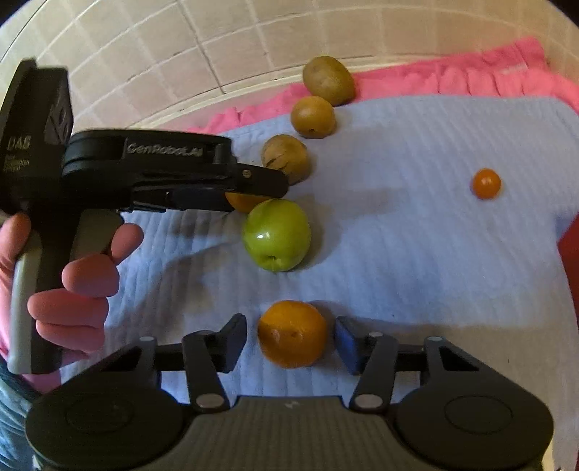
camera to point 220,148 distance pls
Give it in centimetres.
11.6 centimetres
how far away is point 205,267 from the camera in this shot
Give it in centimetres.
20.7 centimetres
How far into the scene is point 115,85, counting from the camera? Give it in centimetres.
28.3 centimetres
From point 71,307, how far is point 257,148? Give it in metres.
0.227 metres
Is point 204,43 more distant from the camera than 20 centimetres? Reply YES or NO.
YES
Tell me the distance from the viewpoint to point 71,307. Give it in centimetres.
11.0 centimetres
